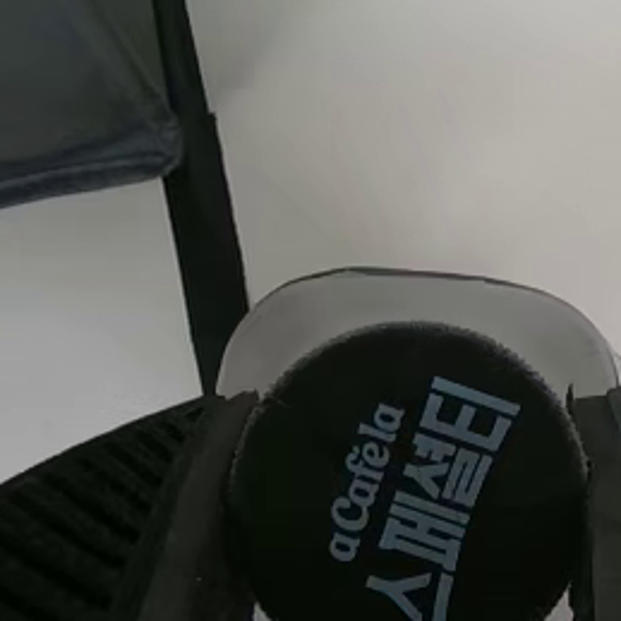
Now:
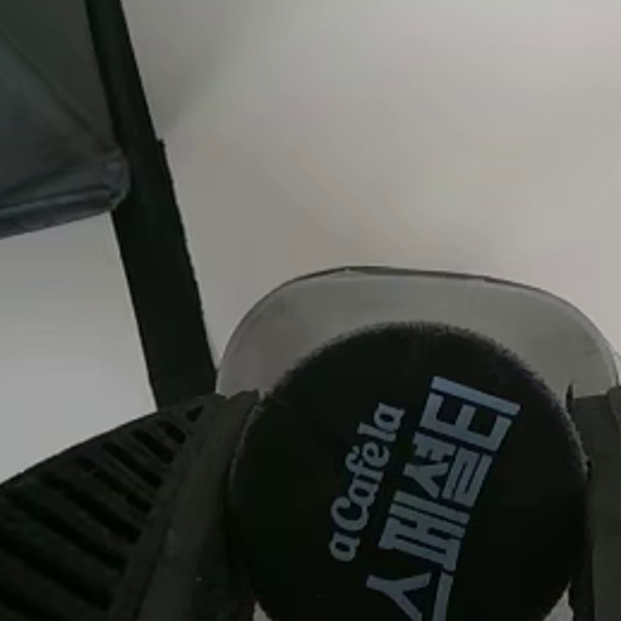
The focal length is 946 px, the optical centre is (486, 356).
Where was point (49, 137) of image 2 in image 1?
[115, 101]
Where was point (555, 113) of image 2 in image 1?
[586, 109]
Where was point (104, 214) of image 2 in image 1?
[156, 179]
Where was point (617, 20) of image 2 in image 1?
out of view
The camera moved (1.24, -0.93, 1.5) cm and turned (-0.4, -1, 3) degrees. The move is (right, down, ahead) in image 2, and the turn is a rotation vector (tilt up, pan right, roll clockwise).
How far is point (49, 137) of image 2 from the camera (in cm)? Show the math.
In image 1: (115, 101)
Lens distortion: small
Corrected for the turn = (115, 101) rotated by (0.4, 1, -3) degrees = (120, 115)
Parallax in x = 120 - 49 = 71 px
Pixels from centre = 120 - 486 = -366 px
Depth = (focal length * move right - pixels from centre * move ahead) / parallax = (946 * 1.24 - (-366) * 1.5) / 71 = (1173.04 - (-549)) / 71 = 1722.04 / 71 = 24.3 cm
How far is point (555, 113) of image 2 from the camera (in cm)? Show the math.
In image 1: (586, 109)
Lens distortion: small
Corrected for the turn = (586, 109) rotated by (0.4, 1, -3) degrees = (590, 96)
Parallax in x = 590 - 555 = 35 px
Pixels from centre = 590 - 486 = 104 px
Depth = (focal length * move right - pixels from centre * move ahead) / parallax = (946 * 1.24 - 104 * 1.5) / 35 = (1173.04 - 156) / 35 = 1017.04 / 35 = 29.1 cm
